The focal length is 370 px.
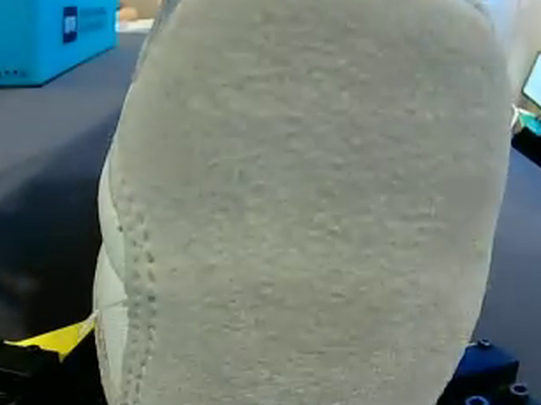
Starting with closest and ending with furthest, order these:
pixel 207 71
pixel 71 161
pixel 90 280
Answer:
pixel 207 71 → pixel 90 280 → pixel 71 161

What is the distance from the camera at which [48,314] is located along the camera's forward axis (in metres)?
0.12

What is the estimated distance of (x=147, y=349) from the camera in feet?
0.17

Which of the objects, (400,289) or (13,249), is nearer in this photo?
(400,289)

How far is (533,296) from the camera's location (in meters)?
0.18

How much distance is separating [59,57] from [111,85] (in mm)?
109

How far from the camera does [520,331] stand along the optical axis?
0.15 meters

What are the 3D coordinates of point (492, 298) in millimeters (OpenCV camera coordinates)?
(122, 53, 173)

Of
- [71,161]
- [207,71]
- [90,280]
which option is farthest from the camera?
[71,161]

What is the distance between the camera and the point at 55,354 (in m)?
0.07

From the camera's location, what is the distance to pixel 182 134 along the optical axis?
46 mm

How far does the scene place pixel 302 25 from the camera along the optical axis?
0.139 feet

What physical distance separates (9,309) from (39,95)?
12.91 inches

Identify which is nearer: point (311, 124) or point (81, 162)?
point (311, 124)

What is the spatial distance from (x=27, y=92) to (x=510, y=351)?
50.5 centimetres

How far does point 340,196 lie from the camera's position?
4.7cm

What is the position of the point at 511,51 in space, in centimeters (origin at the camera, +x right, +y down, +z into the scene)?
(172.4, -102.2, 206.6)

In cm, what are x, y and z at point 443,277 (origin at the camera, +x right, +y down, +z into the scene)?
(2.6, 1.1, 5.1)

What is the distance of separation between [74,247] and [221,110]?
0.15 m

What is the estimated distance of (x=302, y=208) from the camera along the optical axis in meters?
0.05

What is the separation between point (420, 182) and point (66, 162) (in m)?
0.25

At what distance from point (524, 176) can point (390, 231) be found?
0.41 meters
